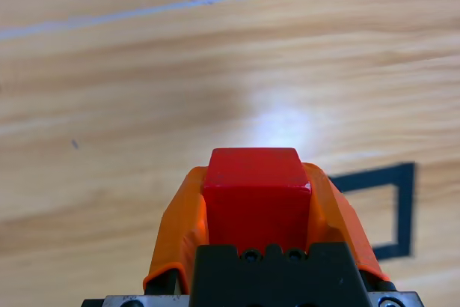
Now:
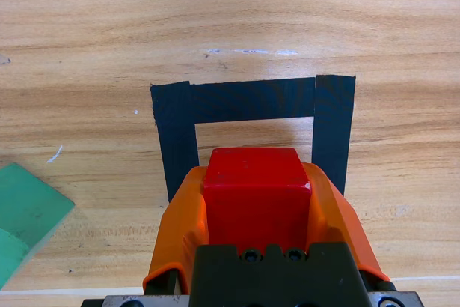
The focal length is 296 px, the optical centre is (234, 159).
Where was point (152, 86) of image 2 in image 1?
hidden
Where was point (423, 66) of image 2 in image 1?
[453, 151]
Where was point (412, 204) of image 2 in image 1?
[455, 225]
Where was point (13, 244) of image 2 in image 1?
hidden
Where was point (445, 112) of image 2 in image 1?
out of view
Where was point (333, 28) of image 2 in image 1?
[405, 139]
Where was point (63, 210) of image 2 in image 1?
hidden
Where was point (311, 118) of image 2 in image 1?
[395, 185]
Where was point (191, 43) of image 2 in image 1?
[331, 155]
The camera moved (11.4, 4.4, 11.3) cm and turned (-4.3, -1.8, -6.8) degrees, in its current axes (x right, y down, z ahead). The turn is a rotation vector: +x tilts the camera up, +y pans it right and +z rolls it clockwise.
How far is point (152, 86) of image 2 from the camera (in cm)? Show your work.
Match in image 1: hidden, so can't triangulate
Depth by eye ≈ 14.8 cm
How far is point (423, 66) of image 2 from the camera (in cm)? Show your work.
Match in image 1: (453, 151)
Lens distortion: small
Without the rotation = (453, 151) rotated by (4.3, 1.8, 6.8) degrees = (469, 156)
Disparity in y = 156 - 66 = 90 px
Pixels from centre = 156 - 159 = -3 px
Depth = (focal length * move down - pixels from centre * move ahead) / disparity = (296 * 4.4 - (-3) * 11.3) / 90 = (1302.4 - (-33.9)) / 90 = 1336.3 / 90 = 14.8 cm
